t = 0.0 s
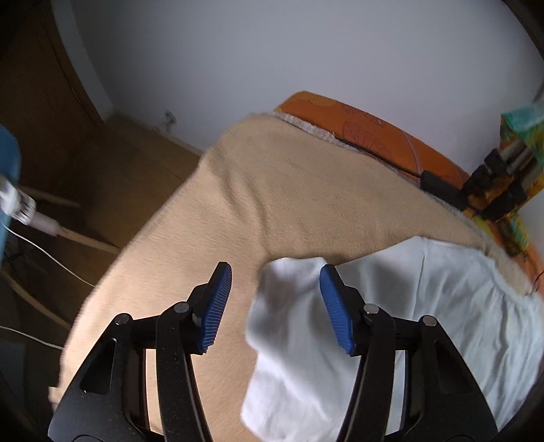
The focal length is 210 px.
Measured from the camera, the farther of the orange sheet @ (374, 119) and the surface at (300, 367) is the orange sheet @ (374, 119).
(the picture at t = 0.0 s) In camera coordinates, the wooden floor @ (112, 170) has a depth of 67.8 centimetres.
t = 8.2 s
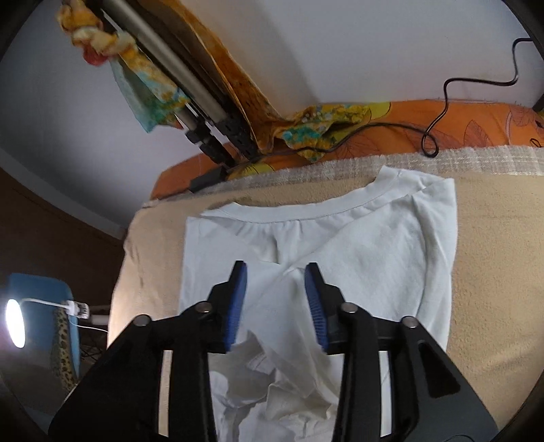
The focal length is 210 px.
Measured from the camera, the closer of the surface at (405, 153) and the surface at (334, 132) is the surface at (405, 153).
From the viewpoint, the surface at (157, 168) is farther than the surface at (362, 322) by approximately 36.2 centimetres.
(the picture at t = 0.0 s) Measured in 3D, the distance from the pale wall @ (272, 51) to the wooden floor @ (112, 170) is 81.1 centimetres.
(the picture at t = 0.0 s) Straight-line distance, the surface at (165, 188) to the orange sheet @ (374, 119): 62.5 centimetres.
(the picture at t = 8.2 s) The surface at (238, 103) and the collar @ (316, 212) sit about 13.5 centimetres from each other.
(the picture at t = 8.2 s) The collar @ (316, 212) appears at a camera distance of 17.0 centimetres.
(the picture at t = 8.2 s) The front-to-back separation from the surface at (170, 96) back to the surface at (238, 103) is 3.0 centimetres.
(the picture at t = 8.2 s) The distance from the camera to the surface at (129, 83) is 13.6 centimetres.
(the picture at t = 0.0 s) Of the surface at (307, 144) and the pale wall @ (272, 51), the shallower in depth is the surface at (307, 144).
